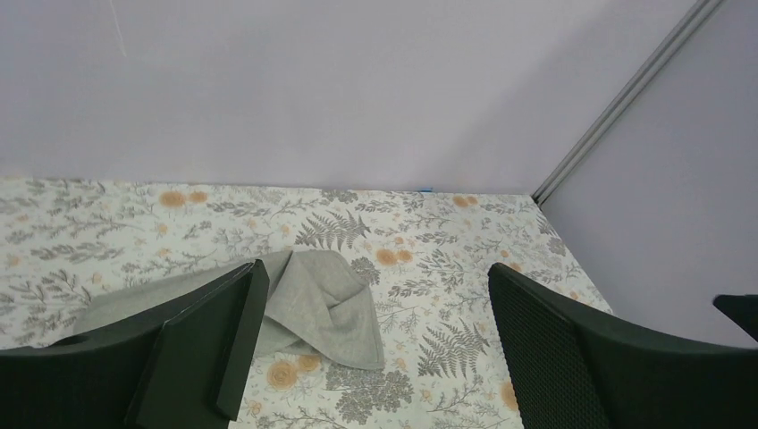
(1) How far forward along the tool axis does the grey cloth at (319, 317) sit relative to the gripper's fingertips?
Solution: 16.7 centimetres.
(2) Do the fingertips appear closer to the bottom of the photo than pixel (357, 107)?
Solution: Yes.
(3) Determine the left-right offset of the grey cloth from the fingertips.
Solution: Roughly 8.7 centimetres to the left for the grey cloth.
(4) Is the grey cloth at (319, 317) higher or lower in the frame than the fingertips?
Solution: In the frame, the grey cloth at (319, 317) appears lower than the fingertips.
